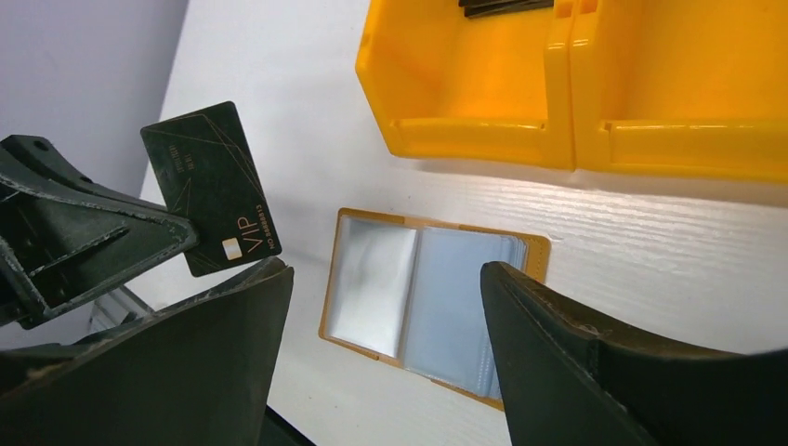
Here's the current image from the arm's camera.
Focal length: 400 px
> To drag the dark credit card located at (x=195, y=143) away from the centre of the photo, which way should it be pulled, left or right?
left
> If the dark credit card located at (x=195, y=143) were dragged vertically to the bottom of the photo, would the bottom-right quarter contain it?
no
